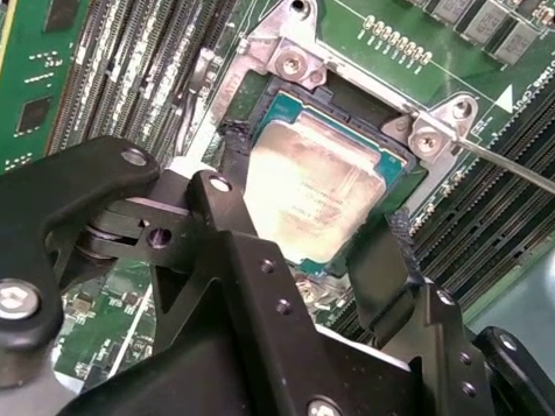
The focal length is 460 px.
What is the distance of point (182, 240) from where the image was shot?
0.107 meters

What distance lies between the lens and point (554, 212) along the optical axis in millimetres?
153

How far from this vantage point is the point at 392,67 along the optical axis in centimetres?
13.3

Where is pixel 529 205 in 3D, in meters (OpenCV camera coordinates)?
(0.083, -0.001, 0.152)

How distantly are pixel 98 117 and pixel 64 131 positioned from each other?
0.038ft

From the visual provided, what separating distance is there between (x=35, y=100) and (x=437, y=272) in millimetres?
141

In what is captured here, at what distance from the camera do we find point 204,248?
9.4 centimetres

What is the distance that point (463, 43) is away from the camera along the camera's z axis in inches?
5.09

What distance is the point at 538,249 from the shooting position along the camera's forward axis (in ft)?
0.535

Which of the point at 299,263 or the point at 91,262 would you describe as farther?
the point at 299,263

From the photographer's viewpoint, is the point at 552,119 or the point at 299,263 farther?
the point at 299,263

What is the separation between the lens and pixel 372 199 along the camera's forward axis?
146mm

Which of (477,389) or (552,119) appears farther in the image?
(552,119)

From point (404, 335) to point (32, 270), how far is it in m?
0.084

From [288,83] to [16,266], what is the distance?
9.0cm

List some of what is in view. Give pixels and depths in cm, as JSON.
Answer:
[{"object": "cpu", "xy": [306, 178], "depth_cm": 14.3}]

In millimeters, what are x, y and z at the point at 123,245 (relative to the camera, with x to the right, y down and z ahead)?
(-35, 8, 103)

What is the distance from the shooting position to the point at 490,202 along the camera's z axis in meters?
0.152
